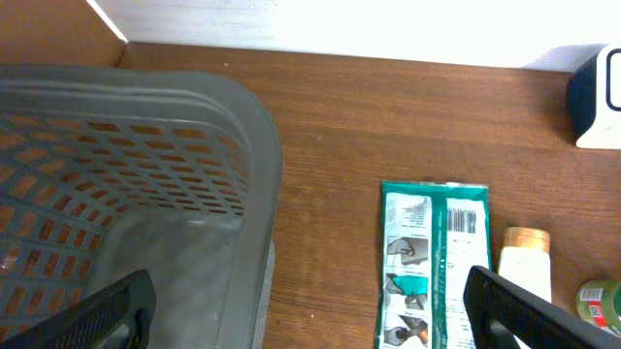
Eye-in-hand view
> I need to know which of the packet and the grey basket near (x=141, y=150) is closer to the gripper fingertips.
The answer is the grey basket.
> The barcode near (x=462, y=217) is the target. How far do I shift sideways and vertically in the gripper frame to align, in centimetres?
You'd move 20.0 centimetres right and 16.2 centimetres down.
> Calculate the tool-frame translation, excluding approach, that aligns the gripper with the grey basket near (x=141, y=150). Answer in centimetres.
Go 14.8 centimetres left and 2.9 centimetres down.
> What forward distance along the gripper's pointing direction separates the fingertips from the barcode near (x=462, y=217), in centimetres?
Something like 28.0 centimetres.
